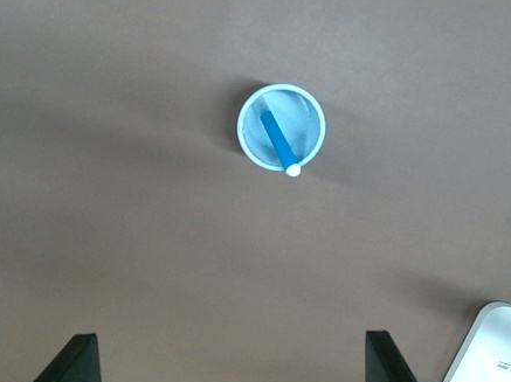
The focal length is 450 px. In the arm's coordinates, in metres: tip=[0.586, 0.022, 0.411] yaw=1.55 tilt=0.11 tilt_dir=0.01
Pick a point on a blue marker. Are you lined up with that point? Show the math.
Blue marker: at (289, 162)
Where the gripper would land: (249, 151)
Offset right in the image ≈ 0.042 m
Offset up in the image ≈ 0.007 m, after correcting for the viewing angle (in raw pixels, the point is below the landing spot)
Image right, in the arm's axes = (cos(yaw), sin(yaw)) = (cos(1.55), sin(1.55)) = (0.021, 1.000)
Image up, in the arm's axes = (-sin(yaw), cos(yaw)) = (-1.000, 0.021)
Move = offset right × image right + offset up × image up = 0.042 × (0.021, 1.000) + 0.007 × (-1.000, 0.021) = (-0.006, 0.042) m
Goal = tip + move = (0.586, 0.022) + (-0.006, 0.042) = (0.580, 0.064) m
Length of the move = √((-0.006)² + 0.042²) = 0.042 m
Lined up (within 0.02 m)? 0.042 ≥ 0.02, so no
